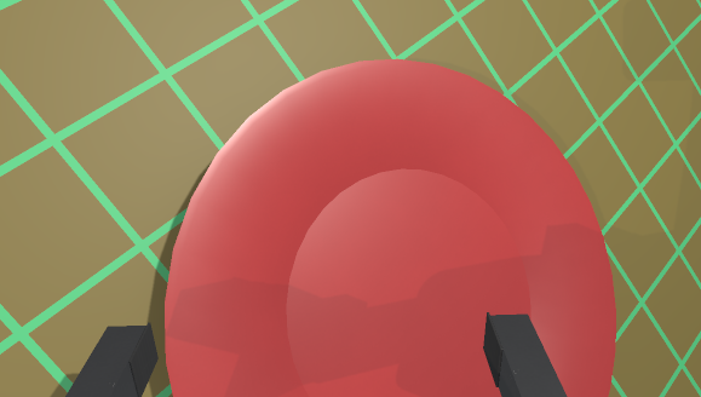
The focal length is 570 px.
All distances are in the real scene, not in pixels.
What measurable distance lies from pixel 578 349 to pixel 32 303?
0.230m

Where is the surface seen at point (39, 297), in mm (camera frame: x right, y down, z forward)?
(-101, 32, 189)

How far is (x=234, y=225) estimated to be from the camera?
208 millimetres

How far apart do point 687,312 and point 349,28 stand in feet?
0.817

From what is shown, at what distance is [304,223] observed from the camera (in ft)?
0.743

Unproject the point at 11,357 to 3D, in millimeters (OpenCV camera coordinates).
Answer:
(-107, 50, 183)

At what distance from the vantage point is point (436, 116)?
25.5 centimetres

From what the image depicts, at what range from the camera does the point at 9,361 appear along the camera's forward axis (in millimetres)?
182

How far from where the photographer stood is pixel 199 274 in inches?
7.81

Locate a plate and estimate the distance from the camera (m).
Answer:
[380, 295], 0.237 m

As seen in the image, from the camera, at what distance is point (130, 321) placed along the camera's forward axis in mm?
199

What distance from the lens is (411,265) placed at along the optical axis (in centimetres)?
24.5

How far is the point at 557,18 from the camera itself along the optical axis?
314 millimetres
